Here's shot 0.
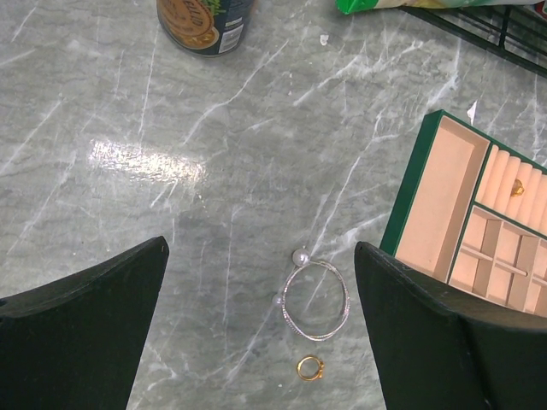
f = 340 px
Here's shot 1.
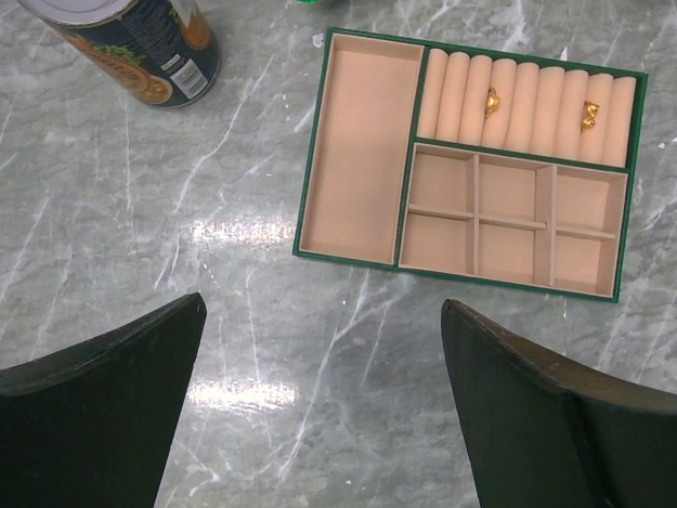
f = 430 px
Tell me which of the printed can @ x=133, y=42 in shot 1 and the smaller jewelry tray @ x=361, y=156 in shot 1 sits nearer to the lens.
The printed can sits closer.

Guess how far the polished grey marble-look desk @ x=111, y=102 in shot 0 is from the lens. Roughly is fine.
258 mm.

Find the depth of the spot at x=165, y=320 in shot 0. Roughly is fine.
Approximately 271 mm.

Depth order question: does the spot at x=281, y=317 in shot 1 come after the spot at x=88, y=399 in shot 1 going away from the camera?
Yes.

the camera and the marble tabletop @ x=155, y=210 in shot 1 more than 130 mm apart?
Yes.

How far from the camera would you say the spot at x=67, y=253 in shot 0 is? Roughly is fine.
It's 252 mm away.

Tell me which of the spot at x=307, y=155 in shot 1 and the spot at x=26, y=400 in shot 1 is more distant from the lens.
That would be the spot at x=307, y=155 in shot 1.

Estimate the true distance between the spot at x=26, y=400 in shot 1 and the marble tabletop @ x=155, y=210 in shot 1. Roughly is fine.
256 mm or so.

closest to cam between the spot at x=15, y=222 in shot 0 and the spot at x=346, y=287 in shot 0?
The spot at x=15, y=222 in shot 0 sits closer.

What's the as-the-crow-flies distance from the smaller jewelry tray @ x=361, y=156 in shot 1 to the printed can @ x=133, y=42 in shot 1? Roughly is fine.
Just about 154 mm.

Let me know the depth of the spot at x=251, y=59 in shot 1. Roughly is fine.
About 306 mm.

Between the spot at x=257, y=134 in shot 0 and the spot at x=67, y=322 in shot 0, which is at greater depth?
That's the spot at x=257, y=134 in shot 0.

